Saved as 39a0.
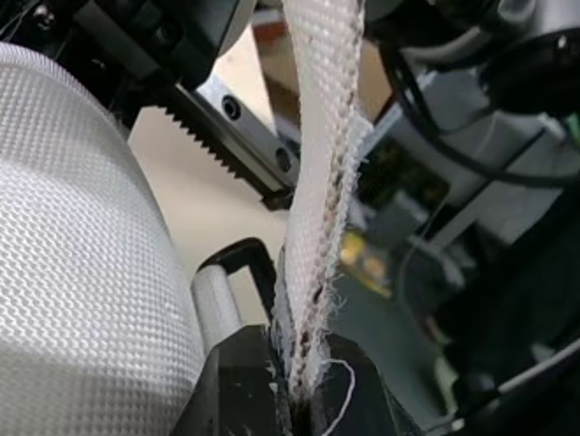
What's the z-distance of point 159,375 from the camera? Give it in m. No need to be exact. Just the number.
0.09
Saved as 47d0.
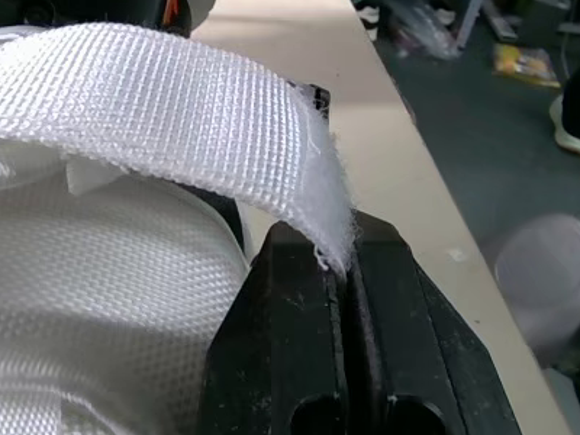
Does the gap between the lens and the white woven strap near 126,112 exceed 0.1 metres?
no
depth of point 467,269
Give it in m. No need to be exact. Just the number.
0.19
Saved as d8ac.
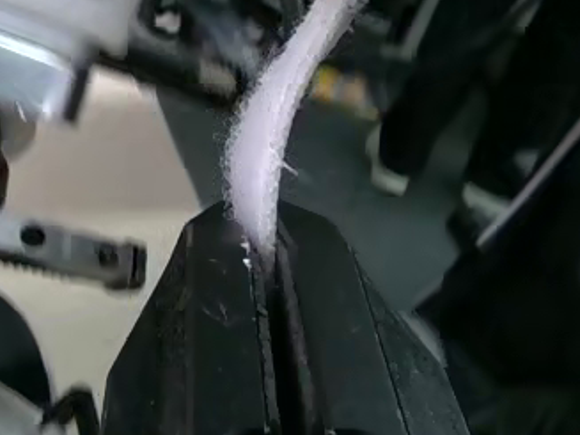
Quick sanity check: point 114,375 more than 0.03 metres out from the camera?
yes
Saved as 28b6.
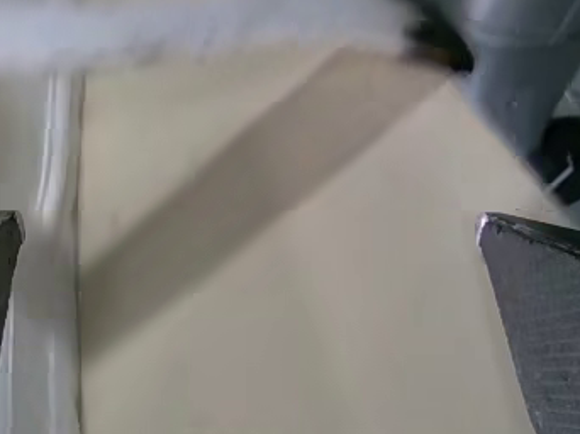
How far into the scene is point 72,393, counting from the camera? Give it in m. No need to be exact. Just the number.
0.14
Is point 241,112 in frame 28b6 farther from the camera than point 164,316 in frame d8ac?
yes
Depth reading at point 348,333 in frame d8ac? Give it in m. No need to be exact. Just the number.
0.07
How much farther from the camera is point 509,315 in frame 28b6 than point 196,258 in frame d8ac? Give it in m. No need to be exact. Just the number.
0.03
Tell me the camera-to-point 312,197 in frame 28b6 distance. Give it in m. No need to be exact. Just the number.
0.15
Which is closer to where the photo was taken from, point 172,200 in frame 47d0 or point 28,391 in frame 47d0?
point 28,391 in frame 47d0
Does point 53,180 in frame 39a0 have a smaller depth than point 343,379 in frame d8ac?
no
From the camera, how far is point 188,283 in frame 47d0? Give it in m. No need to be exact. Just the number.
0.09
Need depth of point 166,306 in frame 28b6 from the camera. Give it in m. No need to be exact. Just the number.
0.15
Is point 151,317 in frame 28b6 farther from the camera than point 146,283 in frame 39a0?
yes
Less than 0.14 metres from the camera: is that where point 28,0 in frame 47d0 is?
yes
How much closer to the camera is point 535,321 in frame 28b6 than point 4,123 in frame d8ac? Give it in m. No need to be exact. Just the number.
0.05
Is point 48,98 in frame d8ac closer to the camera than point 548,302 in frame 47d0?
yes
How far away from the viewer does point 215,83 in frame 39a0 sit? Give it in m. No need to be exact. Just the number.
0.16
